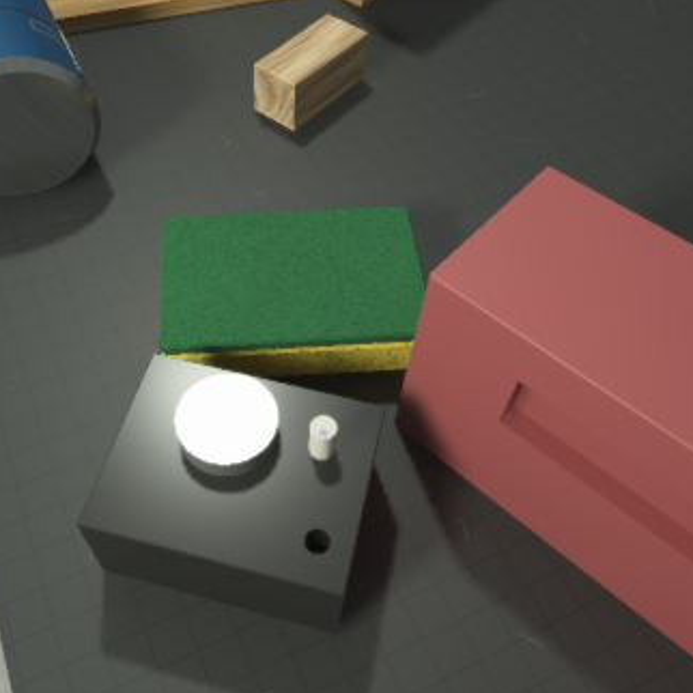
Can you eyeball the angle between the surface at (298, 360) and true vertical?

around 1°

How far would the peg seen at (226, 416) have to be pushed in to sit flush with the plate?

around 9 mm

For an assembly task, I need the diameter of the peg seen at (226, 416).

around 32 mm

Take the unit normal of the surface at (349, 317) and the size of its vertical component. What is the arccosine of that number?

around 0°

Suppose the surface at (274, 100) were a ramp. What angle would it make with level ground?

around 90°

